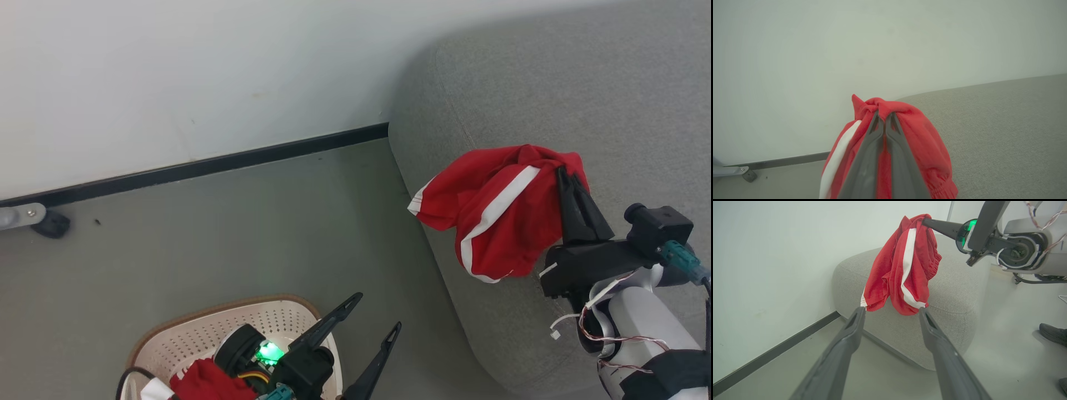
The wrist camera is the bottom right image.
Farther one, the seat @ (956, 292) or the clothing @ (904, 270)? the seat
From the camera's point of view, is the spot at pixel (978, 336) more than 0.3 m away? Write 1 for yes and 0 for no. 1
